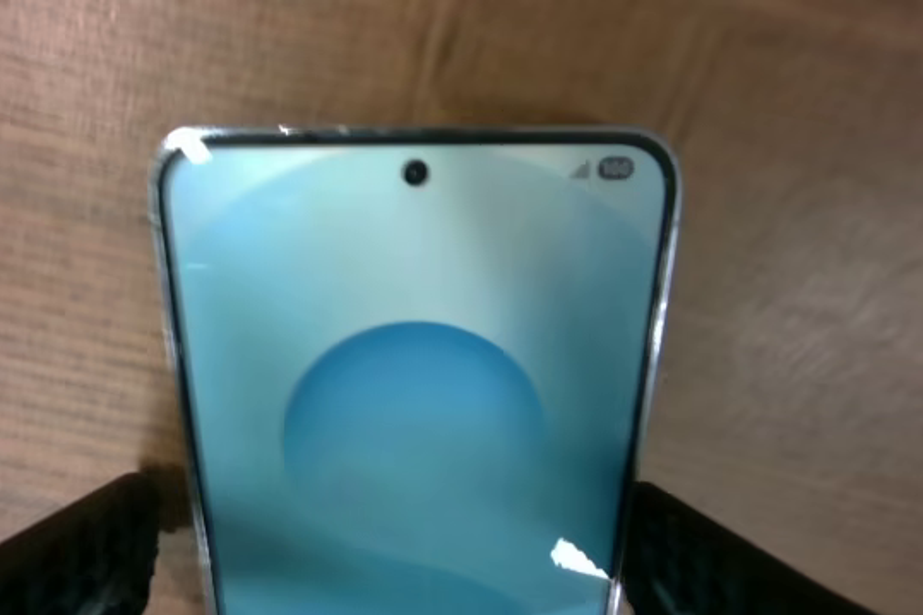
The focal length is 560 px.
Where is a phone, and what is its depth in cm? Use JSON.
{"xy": [415, 273], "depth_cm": 7.7}
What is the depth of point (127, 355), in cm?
8.9
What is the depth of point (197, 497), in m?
0.088
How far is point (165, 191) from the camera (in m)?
0.075
